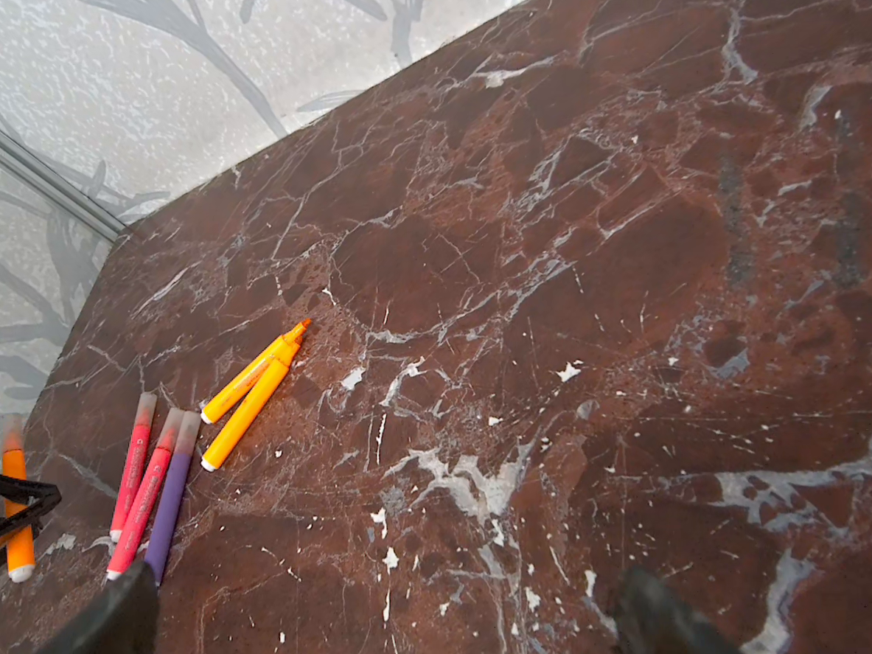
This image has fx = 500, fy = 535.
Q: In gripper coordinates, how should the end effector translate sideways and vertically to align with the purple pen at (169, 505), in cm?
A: Left: 16.5 cm, down: 22.9 cm
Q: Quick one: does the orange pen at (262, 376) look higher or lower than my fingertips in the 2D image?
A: Higher
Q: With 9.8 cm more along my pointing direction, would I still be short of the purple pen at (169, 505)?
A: Yep
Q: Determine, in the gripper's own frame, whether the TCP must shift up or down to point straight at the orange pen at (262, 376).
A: Down
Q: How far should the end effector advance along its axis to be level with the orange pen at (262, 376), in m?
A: 0.290 m
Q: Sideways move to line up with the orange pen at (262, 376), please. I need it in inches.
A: Left: 3.7 in
